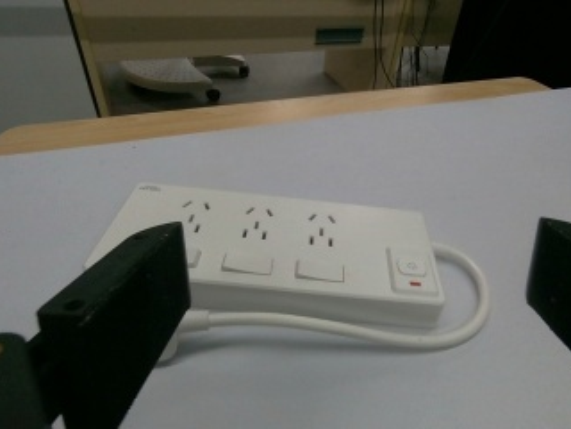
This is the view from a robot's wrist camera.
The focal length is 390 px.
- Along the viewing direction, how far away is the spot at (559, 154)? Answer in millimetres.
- 419 mm
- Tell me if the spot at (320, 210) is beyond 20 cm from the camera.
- yep
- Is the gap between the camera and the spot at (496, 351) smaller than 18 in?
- yep
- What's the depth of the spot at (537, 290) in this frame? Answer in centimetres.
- 9.0 cm
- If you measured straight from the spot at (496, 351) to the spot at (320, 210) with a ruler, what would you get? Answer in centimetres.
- 14.6 cm
